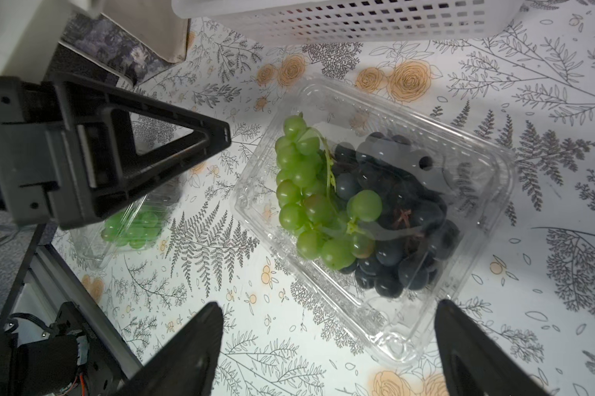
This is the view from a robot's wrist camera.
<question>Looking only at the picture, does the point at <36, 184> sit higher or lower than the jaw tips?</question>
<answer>Higher</answer>
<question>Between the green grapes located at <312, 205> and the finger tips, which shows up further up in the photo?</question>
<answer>The green grapes located at <312, 205></answer>
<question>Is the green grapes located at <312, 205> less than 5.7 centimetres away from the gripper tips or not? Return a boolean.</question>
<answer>False</answer>
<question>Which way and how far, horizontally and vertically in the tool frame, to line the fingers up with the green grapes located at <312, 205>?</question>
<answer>Left by 1.1 centimetres; down by 2.0 centimetres</answer>
